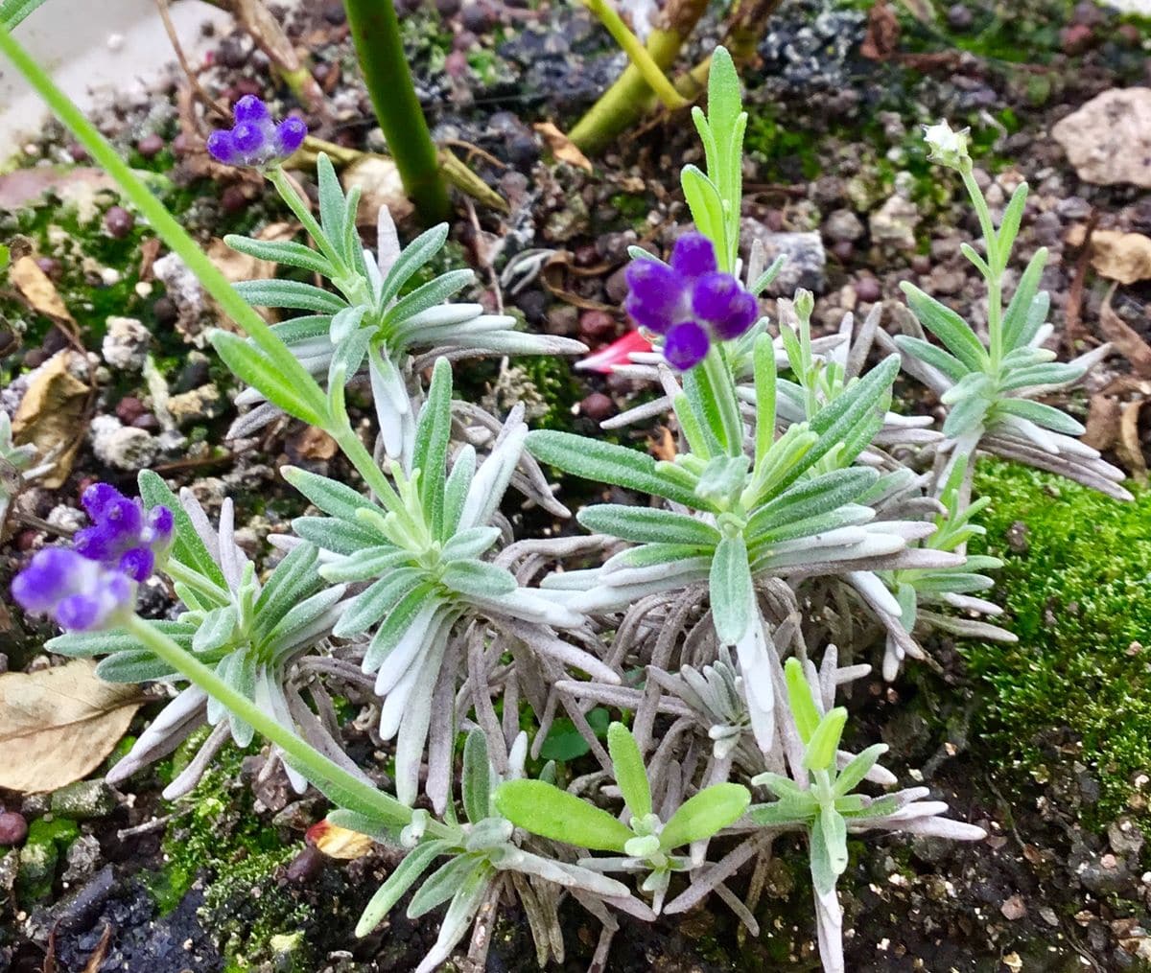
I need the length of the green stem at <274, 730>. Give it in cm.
4.4
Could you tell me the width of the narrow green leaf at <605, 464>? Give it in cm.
0.5
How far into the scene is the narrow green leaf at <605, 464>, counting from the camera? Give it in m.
0.201
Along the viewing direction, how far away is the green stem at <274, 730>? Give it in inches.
6.9
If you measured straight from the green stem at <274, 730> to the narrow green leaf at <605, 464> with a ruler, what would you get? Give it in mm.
56
